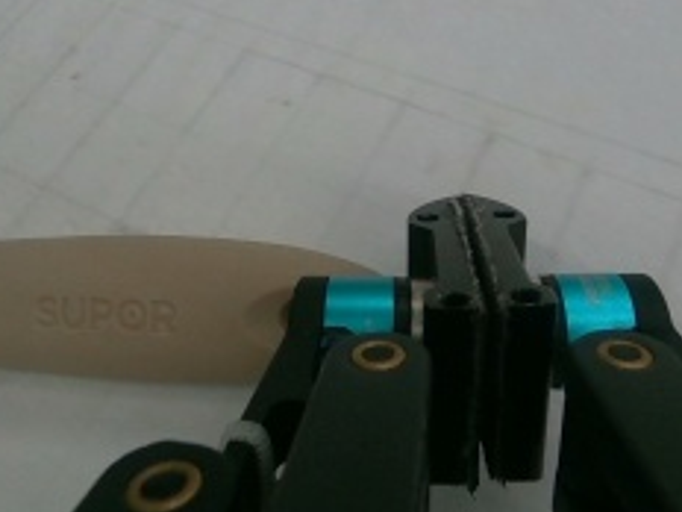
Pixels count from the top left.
How far away does the point at (x=210, y=275) sit from the point where this was shot?

97 millimetres.

Estimate depth: the point at (x=539, y=254).

112 millimetres.

Give me the range from the camera to the point at (x=163, y=110).

139 millimetres.

The point at (x=33, y=148) or the point at (x=57, y=336): which one is nearer the camera?

The point at (x=57, y=336).

Camera distance of the point at (x=10, y=7)?

160 millimetres.

Distance between the point at (x=163, y=110) and the point at (x=57, y=336) please

53 millimetres.

Work out how far the point at (x=545, y=92) is from the camera's viewpoint.

126 millimetres.

The point at (x=539, y=254) to the point at (x=545, y=92), how far?

37 millimetres.

